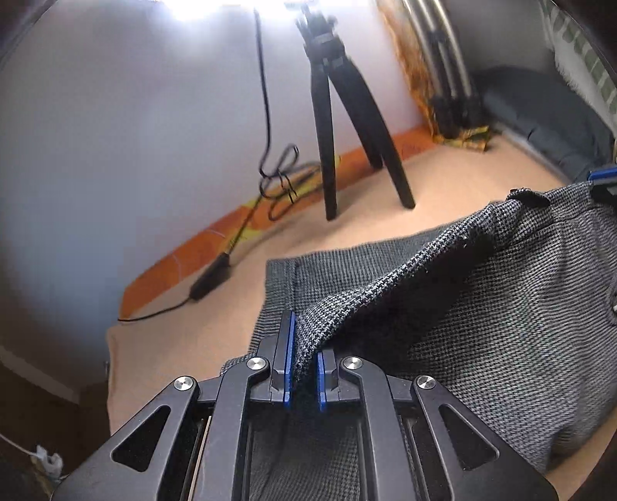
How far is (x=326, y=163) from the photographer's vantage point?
0.621 feet

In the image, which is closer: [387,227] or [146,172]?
[387,227]

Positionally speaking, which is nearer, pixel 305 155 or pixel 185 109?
pixel 185 109

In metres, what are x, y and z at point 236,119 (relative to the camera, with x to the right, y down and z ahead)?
(-0.074, -0.156, 0.228)

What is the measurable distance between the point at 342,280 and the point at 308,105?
21.3 centimetres

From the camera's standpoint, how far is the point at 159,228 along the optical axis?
11.51 inches

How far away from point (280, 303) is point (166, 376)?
6.29 inches

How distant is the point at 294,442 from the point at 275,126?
299mm

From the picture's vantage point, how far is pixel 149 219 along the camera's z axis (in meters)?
0.277

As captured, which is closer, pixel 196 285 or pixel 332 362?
pixel 332 362

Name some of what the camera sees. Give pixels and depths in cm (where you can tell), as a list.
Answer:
- grey houndstooth pants (501,308)
- tan cloth-covered table (185,332): 22.0 cm
- black mini tripod (361,102)

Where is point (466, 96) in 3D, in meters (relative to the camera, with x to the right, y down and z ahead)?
(0.208, -0.201, 0.186)

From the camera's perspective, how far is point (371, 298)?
0.356 feet

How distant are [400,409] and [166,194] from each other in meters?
0.320

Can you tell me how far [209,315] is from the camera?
8.64 inches

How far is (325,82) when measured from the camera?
13.8cm

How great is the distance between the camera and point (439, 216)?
183 millimetres

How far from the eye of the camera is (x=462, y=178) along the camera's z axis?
19.5 cm
